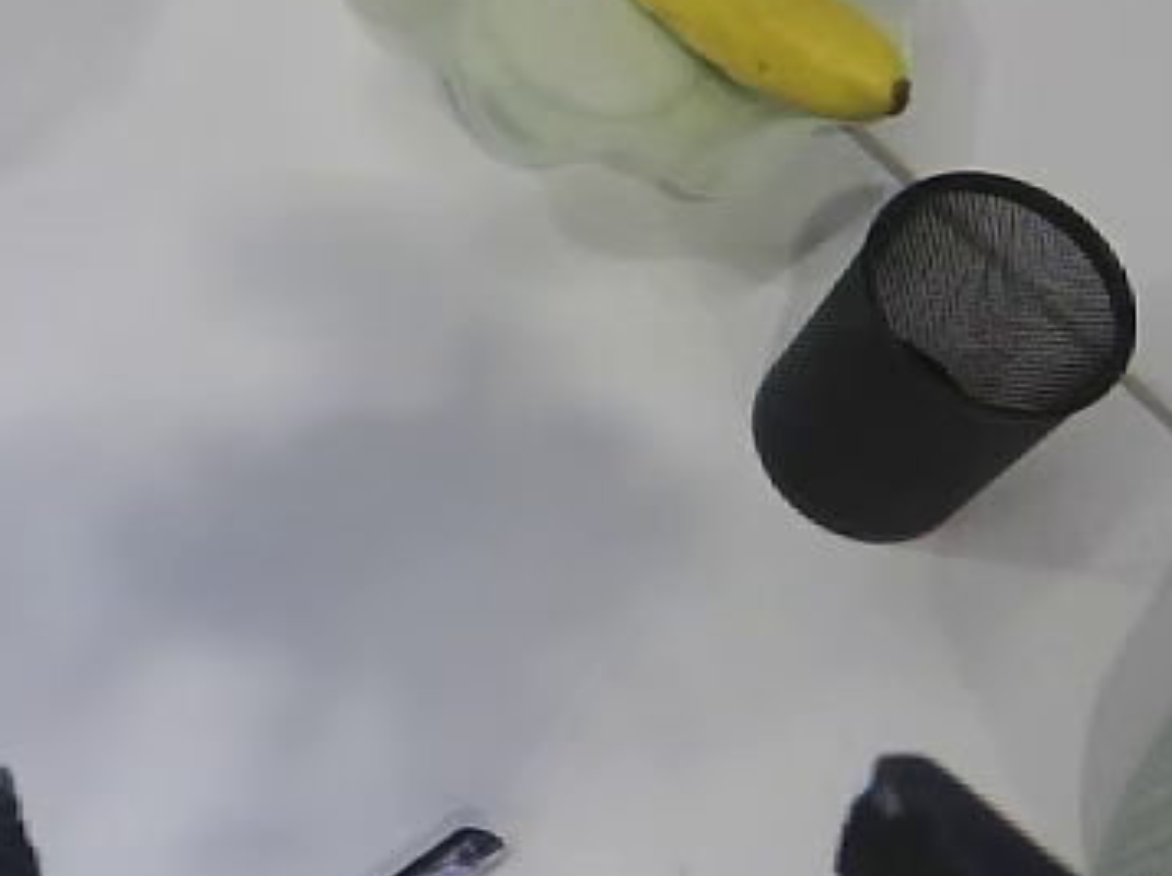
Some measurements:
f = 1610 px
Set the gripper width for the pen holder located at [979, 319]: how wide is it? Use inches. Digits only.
3
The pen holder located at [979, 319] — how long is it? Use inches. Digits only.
5
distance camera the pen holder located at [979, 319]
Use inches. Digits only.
21
